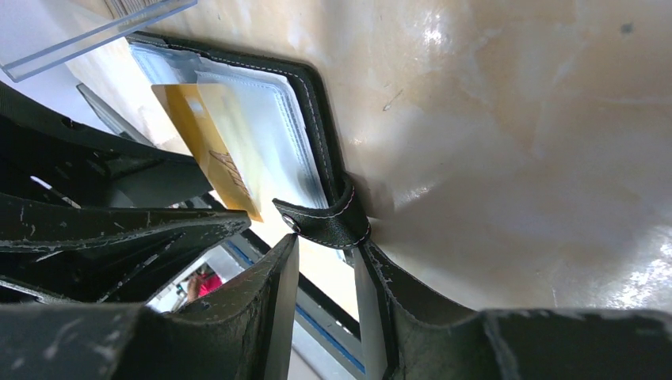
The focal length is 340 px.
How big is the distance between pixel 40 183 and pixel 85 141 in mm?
30

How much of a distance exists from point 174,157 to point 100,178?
0.116 feet

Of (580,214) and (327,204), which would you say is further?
(327,204)

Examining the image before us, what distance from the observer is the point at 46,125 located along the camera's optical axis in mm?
142

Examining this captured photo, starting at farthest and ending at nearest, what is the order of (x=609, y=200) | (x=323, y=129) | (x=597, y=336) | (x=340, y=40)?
(x=323, y=129) > (x=340, y=40) > (x=609, y=200) > (x=597, y=336)

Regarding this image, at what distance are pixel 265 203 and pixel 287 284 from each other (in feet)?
0.235

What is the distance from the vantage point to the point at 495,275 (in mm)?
100

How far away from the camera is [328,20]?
86 mm

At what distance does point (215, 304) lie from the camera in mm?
74

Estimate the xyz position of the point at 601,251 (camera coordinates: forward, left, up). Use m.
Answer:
(0.070, -0.055, -0.012)

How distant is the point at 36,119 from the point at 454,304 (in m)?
0.173

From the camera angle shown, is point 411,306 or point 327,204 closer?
point 411,306

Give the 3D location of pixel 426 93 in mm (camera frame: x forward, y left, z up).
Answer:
(78, -21, 22)

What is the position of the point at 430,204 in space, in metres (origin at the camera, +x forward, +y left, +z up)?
(0.102, -0.028, -0.004)

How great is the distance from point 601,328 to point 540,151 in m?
0.043

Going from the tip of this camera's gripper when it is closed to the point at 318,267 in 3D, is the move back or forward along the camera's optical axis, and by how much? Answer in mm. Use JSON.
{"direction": "forward", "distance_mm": 79}

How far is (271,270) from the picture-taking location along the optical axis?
9.8cm

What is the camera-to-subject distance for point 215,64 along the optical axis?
0.401 ft

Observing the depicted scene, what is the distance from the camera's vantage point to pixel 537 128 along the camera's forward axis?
0.064 meters

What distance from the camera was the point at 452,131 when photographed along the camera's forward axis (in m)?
0.079

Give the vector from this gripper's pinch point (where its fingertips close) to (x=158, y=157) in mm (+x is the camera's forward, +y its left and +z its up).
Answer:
(24, 86, 38)

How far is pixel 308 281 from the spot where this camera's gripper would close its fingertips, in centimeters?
14.6

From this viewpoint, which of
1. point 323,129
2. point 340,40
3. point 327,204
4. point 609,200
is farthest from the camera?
point 327,204

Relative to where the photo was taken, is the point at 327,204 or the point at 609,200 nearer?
the point at 609,200

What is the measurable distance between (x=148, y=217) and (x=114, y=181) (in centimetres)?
3.8

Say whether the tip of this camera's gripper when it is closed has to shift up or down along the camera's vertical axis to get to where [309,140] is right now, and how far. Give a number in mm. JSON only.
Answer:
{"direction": "up", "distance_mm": 37}

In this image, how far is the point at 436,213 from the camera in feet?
0.335
